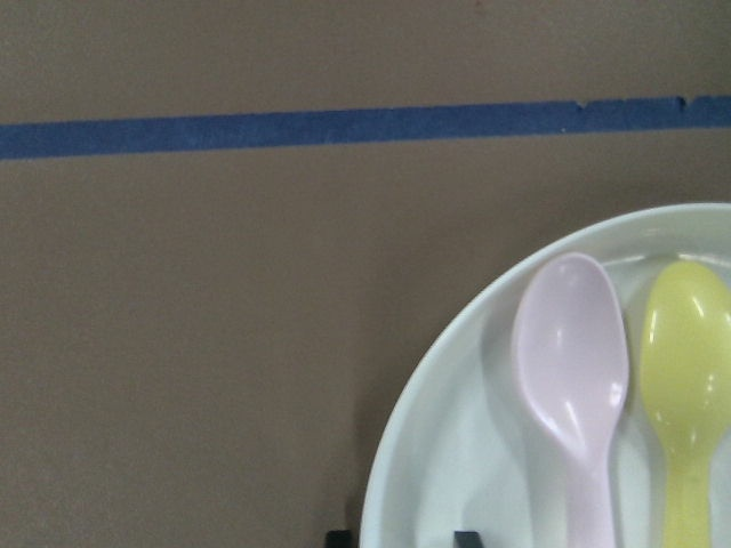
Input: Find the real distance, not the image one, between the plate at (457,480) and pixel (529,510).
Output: ~2.3 cm
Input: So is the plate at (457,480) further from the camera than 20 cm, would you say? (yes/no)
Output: No
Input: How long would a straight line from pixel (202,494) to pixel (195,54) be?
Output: Around 12.5 cm.
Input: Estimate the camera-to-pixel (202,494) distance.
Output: It's about 15.8 cm away.
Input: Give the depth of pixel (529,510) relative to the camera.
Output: I'd say 15.8 cm.
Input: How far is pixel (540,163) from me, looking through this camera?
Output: Roughly 16.3 cm from the viewpoint.
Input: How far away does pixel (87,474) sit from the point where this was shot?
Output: About 15.6 cm.
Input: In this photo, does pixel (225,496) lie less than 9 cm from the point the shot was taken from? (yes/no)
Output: No
